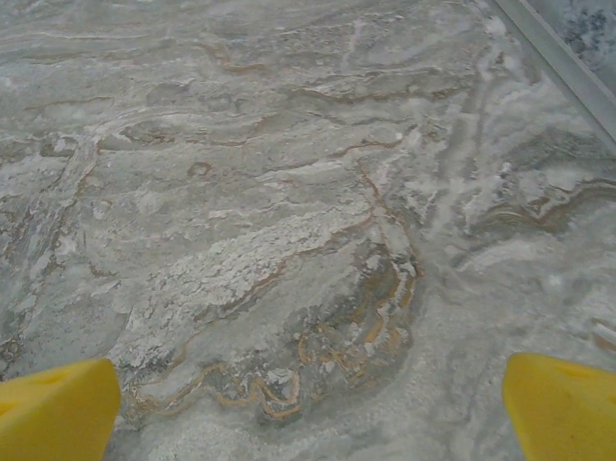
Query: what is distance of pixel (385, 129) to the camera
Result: approximately 0.242 meters
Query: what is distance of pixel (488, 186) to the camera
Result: approximately 0.218 meters
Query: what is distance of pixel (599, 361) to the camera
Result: approximately 0.170 meters
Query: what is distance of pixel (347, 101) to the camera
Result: approximately 0.256 meters
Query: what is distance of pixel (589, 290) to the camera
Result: approximately 0.185 meters
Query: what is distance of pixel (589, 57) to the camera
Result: approximately 0.308 meters
